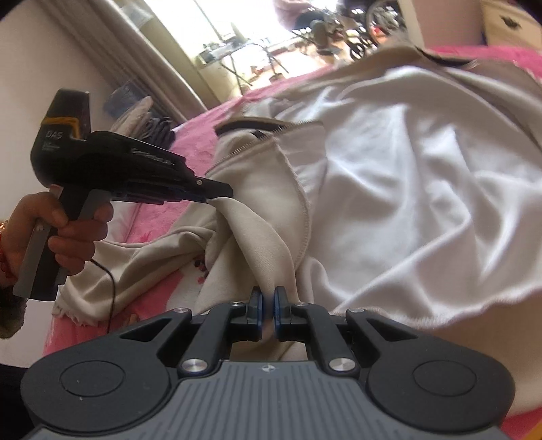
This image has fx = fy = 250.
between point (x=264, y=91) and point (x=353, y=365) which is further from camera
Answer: Point (x=264, y=91)
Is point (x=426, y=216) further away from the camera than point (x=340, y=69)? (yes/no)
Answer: No
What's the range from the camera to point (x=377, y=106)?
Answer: 30.9 centimetres
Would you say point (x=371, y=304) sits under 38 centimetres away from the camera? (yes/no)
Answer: Yes
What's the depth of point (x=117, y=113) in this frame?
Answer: 129.0 centimetres
